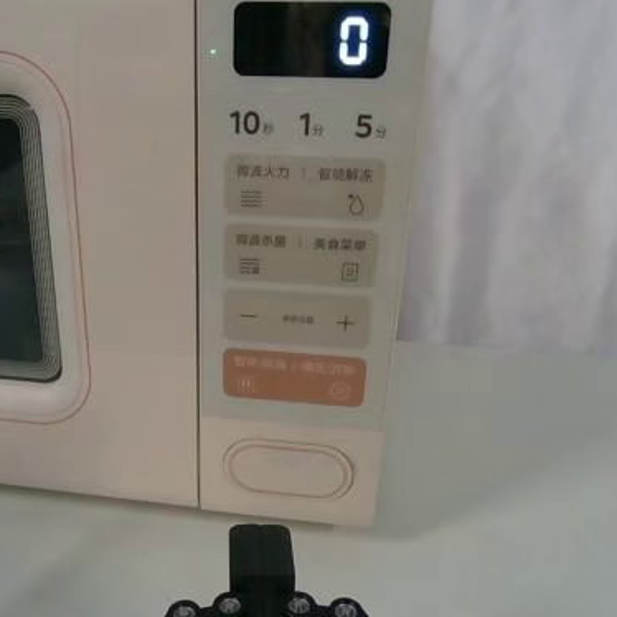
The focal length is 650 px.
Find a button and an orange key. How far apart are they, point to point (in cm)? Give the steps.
Button: at (291, 469), depth ≈ 28.9 cm
Orange key: at (297, 376), depth ≈ 27.1 cm
Offset across the image ≈ 4.3 cm
Depth offset = 28.9 - 27.1 = 1.8 cm
Distance = √(offset across the image² + depth offset²) = √(4.3² + 1.8²) = 4.7 cm
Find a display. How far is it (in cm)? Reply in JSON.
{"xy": [314, 42], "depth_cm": 22.0}
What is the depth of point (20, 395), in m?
0.300
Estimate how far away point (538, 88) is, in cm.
49.7
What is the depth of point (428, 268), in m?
0.558
